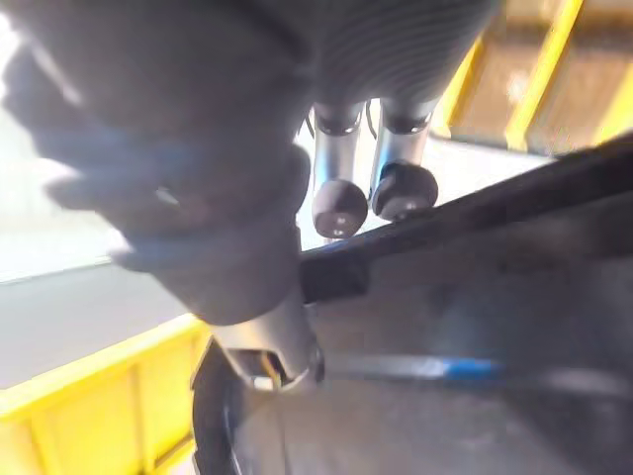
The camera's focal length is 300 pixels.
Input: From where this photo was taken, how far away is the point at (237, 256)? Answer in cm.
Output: 6.3
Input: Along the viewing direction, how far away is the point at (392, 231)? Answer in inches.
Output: 3.9
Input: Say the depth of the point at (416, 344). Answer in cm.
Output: 10.5
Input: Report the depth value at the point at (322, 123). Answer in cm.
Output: 12.1
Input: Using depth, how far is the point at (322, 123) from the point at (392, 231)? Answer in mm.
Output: 54
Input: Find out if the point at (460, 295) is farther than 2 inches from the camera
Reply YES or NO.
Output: YES
